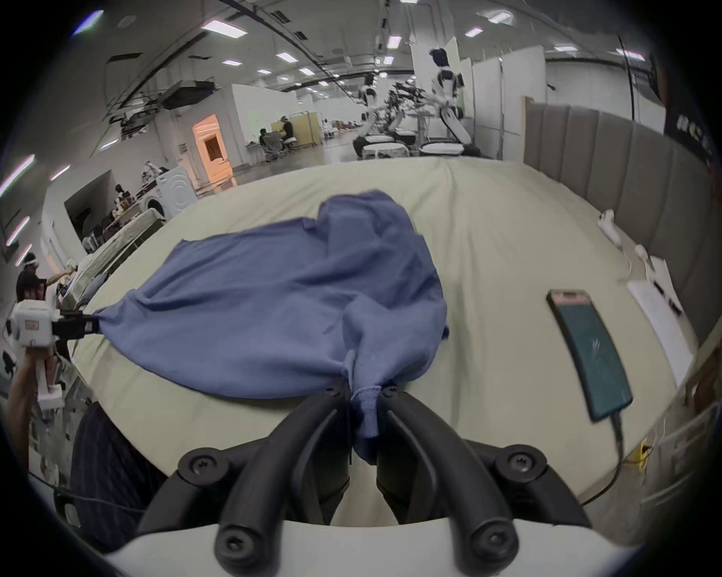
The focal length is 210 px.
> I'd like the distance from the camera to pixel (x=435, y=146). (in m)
The camera is 1.964 metres from pixel (x=435, y=146).
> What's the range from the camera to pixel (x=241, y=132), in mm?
Roughly 4920 millimetres from the viewpoint.
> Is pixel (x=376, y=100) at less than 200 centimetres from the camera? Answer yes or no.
no
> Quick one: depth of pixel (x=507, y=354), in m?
About 0.159 metres from the camera.
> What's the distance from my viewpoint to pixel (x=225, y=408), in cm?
It's roughly 15.3 centimetres from the lens.
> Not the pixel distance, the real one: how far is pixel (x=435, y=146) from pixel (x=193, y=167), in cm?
Around 794.8 centimetres.
